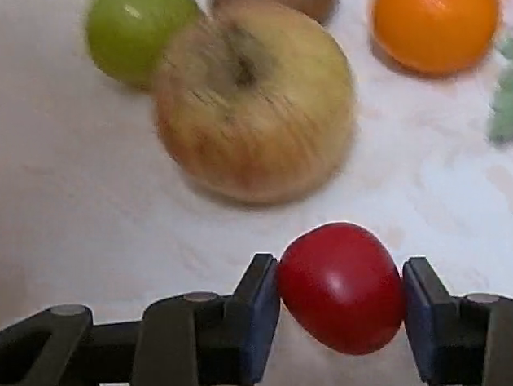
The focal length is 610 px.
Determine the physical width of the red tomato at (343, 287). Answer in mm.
27

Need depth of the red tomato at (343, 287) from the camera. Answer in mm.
132

